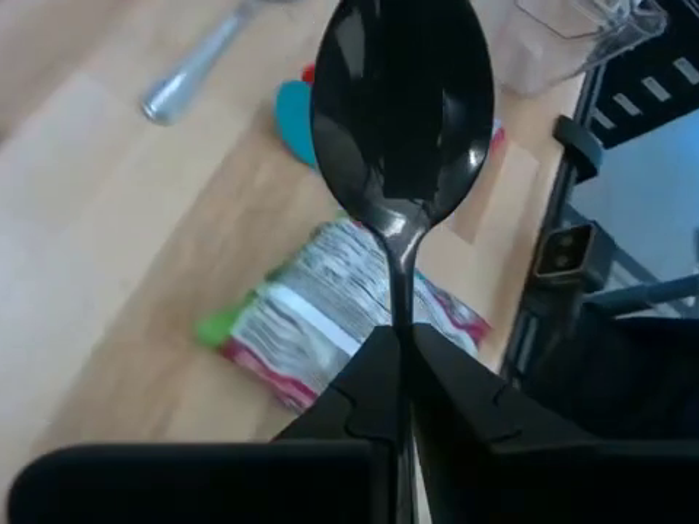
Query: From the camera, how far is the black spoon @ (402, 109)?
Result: 10.1 centimetres
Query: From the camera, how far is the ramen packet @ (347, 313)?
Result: 24.3 centimetres
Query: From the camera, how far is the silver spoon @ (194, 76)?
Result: 28.3 centimetres
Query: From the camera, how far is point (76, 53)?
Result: 25.7 centimetres
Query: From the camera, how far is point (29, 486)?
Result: 3.5 centimetres
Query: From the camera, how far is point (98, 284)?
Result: 23.9 centimetres
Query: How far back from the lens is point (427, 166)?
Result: 10.2 centimetres
